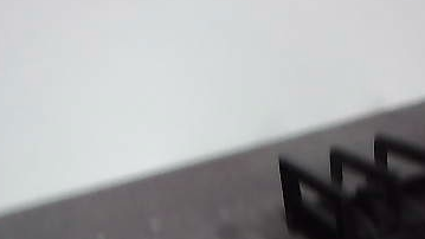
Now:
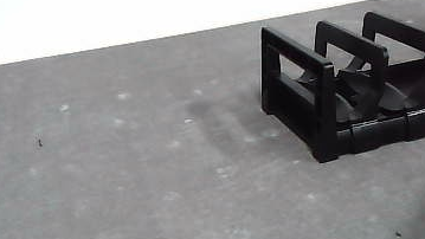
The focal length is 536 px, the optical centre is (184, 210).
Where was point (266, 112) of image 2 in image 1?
[292, 234]
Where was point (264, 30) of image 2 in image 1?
[282, 160]
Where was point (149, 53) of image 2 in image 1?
[177, 180]
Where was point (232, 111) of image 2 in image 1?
[259, 233]
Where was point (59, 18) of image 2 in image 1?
[93, 156]
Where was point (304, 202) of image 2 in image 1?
out of view
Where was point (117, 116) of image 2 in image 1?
out of view
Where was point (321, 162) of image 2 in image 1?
out of view
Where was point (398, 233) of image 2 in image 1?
out of view
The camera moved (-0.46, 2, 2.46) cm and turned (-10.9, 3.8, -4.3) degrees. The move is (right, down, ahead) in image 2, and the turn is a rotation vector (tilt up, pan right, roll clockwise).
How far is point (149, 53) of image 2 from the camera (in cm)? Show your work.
Same point in image 1: (177, 180)
Lens distortion: small
With the camera's turn undone = (177, 180) rotated by (10.9, -3.8, 4.3) degrees = (147, 73)
Shift in y = 73 - 53 = 20 px
Pixels from centre = 73 - 210 = -137 px
Depth = (focal length · move down - pixels from centre · move ahead) / shift = (536 · 2 - (-137) · 2.46) / 20 = (1072 - (-337.02)) / 20 = 1409.02 / 20 = 70.5 cm
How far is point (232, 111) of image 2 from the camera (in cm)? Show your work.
Same point in image 1: (259, 233)
Lens distortion: small
With the camera's turn undone = (259, 233) rotated by (10.9, -3.8, 4.3) degrees = (225, 135)
Shift in y = 135 - 111 = 24 px
Pixels from centre = 135 - 210 = -75 px
Depth = (focal length · move down - pixels from centre · move ahead) / shift = (536 · 2 - (-75) · 2.46) / 24 = (1072 - (-184.5)) / 24 = 1256.5 / 24 = 52.4 cm
